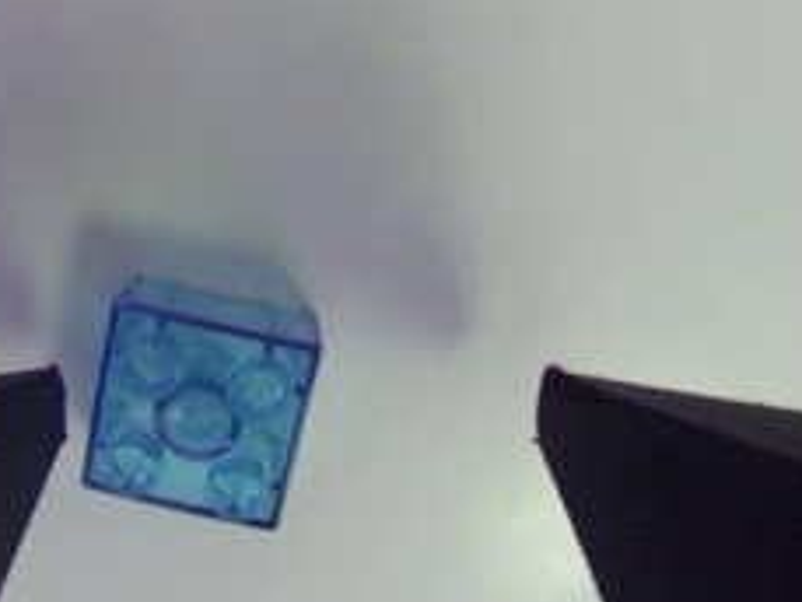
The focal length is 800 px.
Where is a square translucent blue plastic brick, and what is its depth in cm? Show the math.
Pixel: (208, 351)
Edge pixels: (100, 381), (303, 423)
Apparent span = √((303 - 100)² + (423 - 381)²) = 207 px
Actual span ≈ 3.0 cm
Depth = focal length × actual span / apparent span = 800 × 3.0 / 207 = 11.6 cm
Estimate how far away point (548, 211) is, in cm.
13.2
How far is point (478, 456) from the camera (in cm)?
13.4
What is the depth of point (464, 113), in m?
0.130
